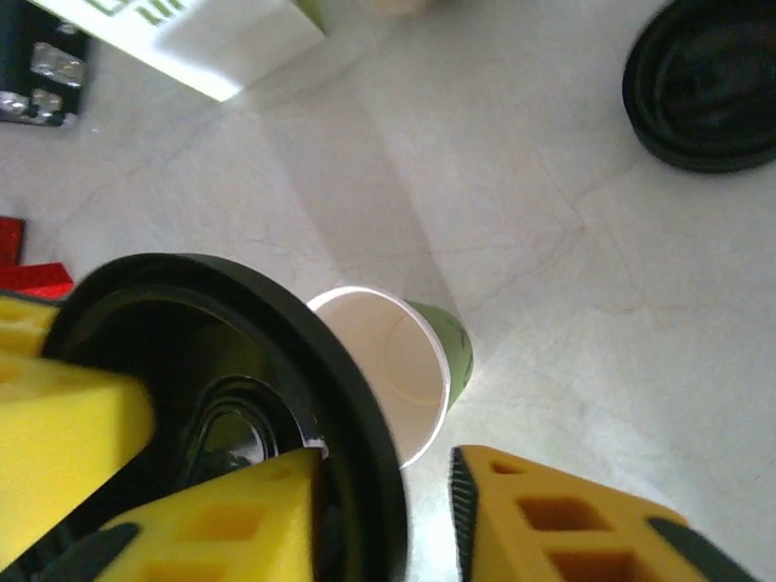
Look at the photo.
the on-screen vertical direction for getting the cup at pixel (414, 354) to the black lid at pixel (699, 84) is up
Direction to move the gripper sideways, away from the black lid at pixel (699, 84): left.
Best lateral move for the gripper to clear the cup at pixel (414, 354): left.
